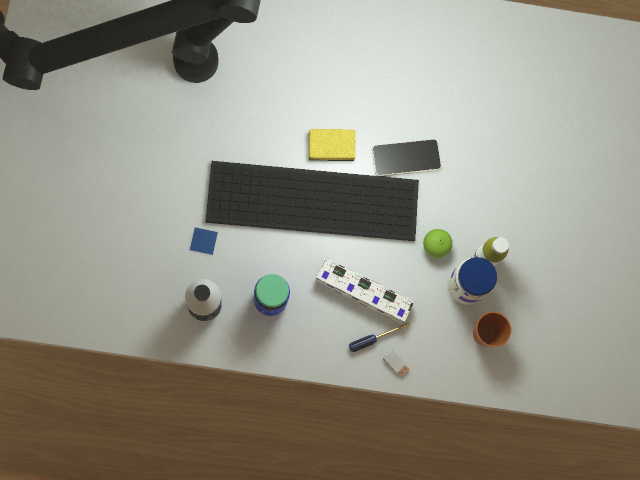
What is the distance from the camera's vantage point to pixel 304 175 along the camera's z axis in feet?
7.418

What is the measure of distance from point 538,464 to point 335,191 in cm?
106.2

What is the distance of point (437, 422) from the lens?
9.391 ft

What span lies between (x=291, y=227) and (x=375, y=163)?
8.89 inches

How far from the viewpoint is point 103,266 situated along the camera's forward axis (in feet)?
7.247

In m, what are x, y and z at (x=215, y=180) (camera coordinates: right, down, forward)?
(-0.215, -0.123, 2.245)

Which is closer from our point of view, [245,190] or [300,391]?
[245,190]

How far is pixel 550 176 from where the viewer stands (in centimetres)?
231.8

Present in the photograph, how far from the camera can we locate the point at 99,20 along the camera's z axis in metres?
2.315

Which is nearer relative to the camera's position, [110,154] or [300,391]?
[110,154]

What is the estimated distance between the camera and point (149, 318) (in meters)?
2.194

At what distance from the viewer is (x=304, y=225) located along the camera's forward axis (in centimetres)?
224.0

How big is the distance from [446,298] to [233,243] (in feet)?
1.486

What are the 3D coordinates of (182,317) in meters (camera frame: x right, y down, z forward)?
(-0.277, 0.156, 2.200)

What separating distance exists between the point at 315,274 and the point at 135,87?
0.547 m

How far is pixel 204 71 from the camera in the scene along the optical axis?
2272mm

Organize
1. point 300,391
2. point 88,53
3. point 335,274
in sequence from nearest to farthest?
point 88,53 → point 335,274 → point 300,391
